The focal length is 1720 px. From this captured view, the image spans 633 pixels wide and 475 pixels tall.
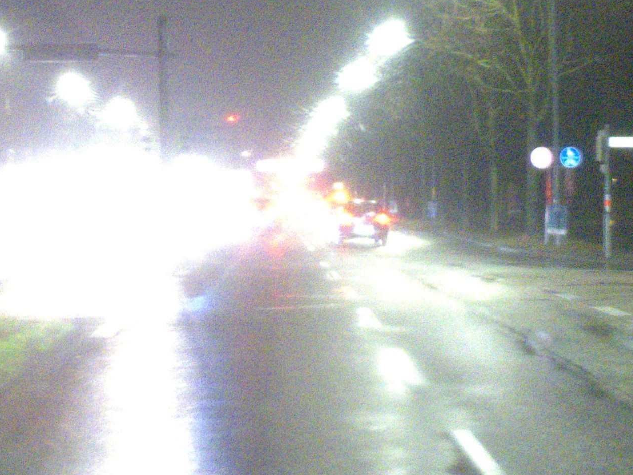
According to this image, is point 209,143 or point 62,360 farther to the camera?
point 209,143

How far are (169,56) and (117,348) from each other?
2860 centimetres

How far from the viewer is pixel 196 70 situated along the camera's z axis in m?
42.0

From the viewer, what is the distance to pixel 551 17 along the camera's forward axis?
58.8 metres

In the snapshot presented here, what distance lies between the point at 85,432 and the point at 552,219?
42.3m

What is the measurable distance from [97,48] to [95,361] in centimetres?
2981

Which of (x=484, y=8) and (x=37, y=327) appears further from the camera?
(x=484, y=8)

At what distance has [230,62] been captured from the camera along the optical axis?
42.1 metres

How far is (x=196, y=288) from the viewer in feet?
139

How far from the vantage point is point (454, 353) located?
1716 centimetres

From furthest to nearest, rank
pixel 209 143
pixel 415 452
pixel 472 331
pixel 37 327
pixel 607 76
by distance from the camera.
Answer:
1. pixel 607 76
2. pixel 209 143
3. pixel 472 331
4. pixel 37 327
5. pixel 415 452

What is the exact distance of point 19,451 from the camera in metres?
10.8

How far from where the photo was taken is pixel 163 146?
42.2 metres

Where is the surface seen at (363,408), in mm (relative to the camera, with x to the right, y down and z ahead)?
(349, 1261, 12799)

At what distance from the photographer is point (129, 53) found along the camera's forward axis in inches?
1792

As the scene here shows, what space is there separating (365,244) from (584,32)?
33.9ft

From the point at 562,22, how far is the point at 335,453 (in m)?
47.7

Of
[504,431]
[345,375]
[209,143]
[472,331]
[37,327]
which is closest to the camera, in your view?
[504,431]

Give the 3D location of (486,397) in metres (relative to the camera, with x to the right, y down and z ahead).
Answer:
(1.33, 1.24, 13.55)

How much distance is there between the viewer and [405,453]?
1068cm

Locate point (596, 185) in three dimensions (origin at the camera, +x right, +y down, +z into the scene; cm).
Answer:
(854, -156, 5274)

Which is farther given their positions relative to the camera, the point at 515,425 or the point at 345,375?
the point at 345,375

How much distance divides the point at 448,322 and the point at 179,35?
25138 mm
